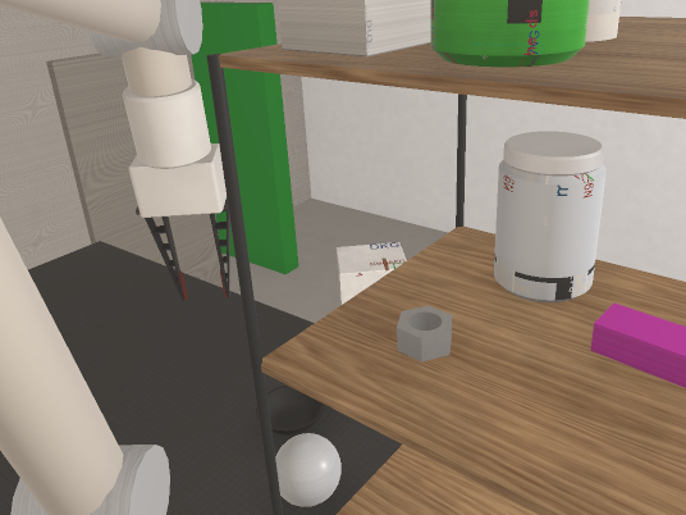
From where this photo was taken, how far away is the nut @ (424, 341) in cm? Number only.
42.8

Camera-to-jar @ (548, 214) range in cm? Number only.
45.4

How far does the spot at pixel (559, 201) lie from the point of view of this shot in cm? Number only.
44.7

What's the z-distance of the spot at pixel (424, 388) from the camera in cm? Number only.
40.9

